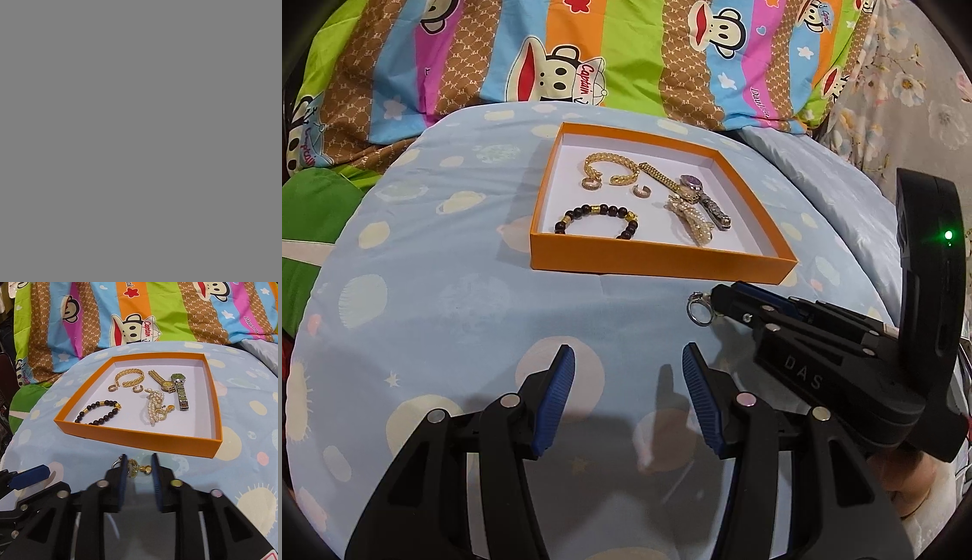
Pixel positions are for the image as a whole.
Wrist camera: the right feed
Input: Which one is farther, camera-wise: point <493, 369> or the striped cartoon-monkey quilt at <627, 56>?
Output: The striped cartoon-monkey quilt at <627, 56>
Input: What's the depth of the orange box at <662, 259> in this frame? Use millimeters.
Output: 171mm
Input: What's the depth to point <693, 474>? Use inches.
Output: 4.3in
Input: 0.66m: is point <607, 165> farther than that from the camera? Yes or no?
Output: No
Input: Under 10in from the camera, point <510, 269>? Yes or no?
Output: Yes
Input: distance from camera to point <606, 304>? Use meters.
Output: 0.163m
